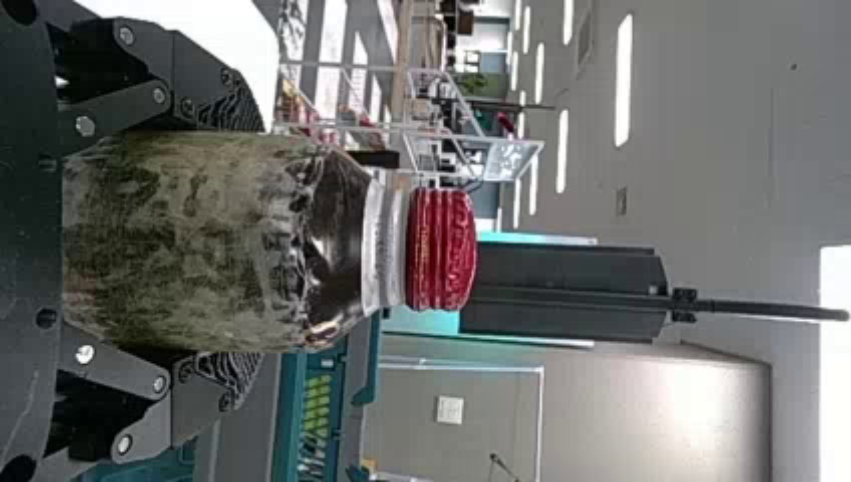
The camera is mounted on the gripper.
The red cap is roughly 2 centimetres across.
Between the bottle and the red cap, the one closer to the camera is the bottle.
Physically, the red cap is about 4 centimetres in length.
